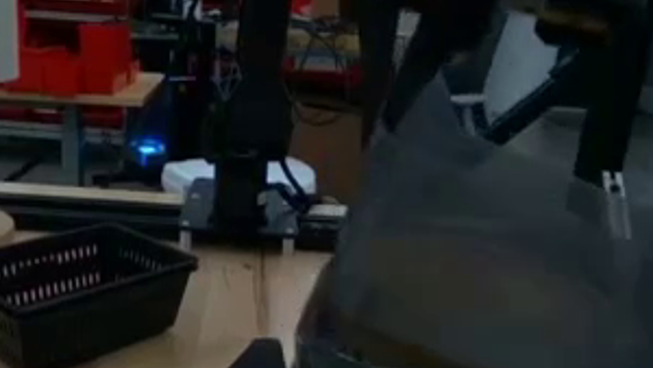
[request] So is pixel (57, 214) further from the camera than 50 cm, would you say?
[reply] Yes
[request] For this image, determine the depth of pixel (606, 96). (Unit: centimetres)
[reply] 73.8 cm
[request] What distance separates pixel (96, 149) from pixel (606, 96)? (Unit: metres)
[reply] 2.950 m
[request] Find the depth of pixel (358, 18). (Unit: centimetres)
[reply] 34.6 cm
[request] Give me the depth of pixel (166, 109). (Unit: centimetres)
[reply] 306.9 cm
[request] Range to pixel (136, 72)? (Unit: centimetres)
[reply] 266.7 cm
